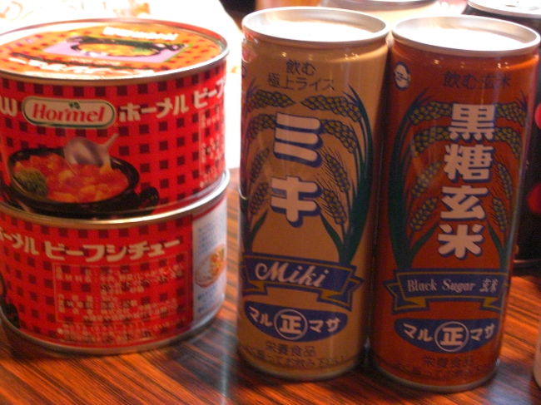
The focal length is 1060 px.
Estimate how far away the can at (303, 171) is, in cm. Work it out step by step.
Endpoints: (315, 6), (310, 380)
Actual size ~ 14.3 cm
Size in pixels = sqrt((315 - 310)**2 + (380 - 6)**2) = 374 px
Distance = focal length * actual size / size in pixels = 1060 * 14.3 / 374 = 40.5 cm
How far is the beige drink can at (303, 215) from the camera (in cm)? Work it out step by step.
Endpoints: (315, 6), (308, 379)
Actual size ~ 14.3 cm
Size in pixels = sqrt((315 - 308)**2 + (379 - 6)**2) = 373 px
Distance = focal length * actual size / size in pixels = 1060 * 14.3 / 373 = 40.6 cm
